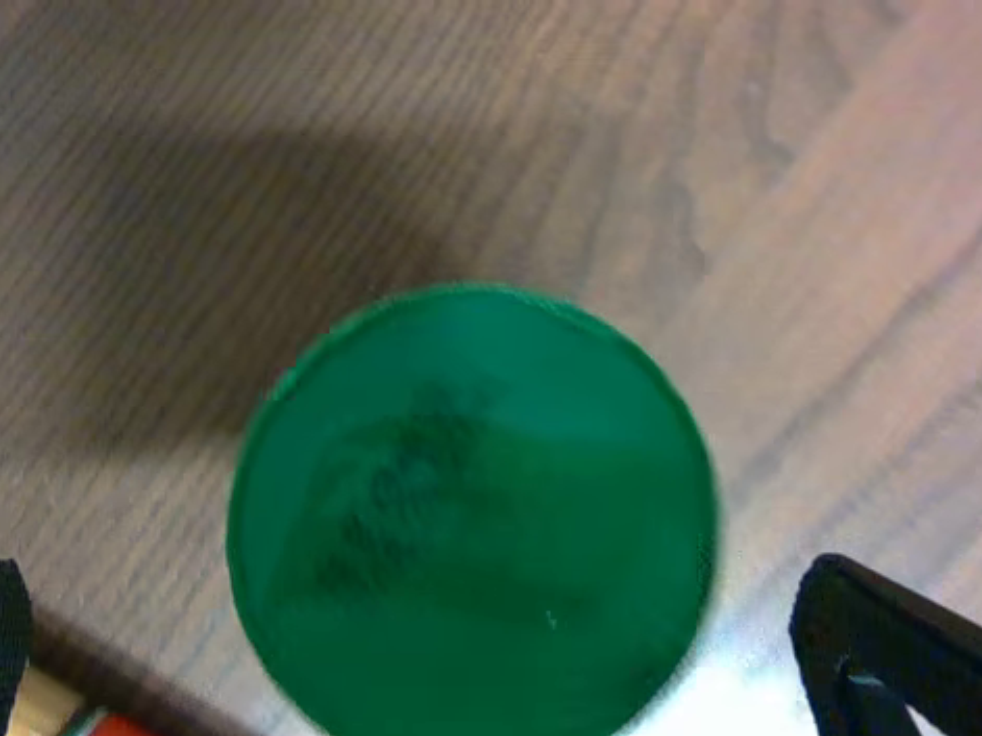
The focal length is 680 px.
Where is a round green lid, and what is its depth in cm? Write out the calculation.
Position in the image: (474, 516)
Edges: (228, 518), (718, 518)
Span in the image = 718 − 228 = 490 px
True span ≈ 6.4 cm
Distance from the camera = focal length × true span / span in the image = 680 × 6.4 / 490 = 8.9 cm
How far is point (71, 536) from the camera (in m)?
0.166
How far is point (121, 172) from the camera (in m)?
0.171
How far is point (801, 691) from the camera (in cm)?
16.9
